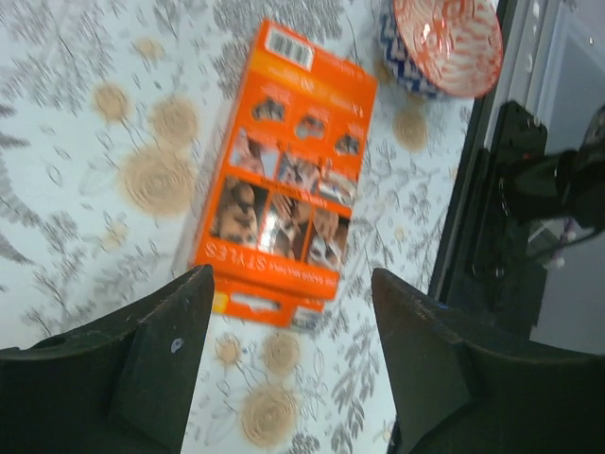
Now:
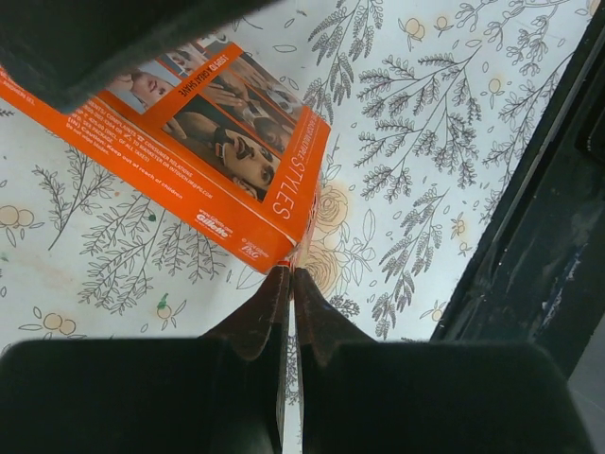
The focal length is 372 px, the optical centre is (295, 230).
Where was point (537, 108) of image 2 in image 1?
[432, 248]
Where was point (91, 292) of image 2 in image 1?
out of view
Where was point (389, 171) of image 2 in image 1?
[330, 314]
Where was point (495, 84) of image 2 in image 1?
[400, 235]
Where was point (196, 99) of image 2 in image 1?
moved
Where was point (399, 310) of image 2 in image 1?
[354, 437]
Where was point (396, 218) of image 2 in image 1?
[340, 354]
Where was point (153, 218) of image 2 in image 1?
hidden
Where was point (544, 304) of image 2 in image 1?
hidden
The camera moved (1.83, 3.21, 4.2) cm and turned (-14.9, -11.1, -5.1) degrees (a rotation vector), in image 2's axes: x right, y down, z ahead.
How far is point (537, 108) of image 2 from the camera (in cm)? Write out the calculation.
Match in image 1: (432, 248)
Lens distortion: small
Without the rotation = (432, 248) rotated by (14.9, 11.1, 5.1) degrees = (527, 164)
Disparity in y = 164 - 108 = 56 px
Pixels from centre = 164 - 230 = -66 px
Depth = (focal length × move down - pixels from centre × move ahead) / disparity = (372 × 3.21 - (-66) × 4.2) / 56 = (1194.12 - (-277.2)) / 56 = 1471.32 / 56 = 26.3 cm
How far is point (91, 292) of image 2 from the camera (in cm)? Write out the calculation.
Match in image 1: out of view, so can't triangulate
Depth by eye ≈ 20.4 cm
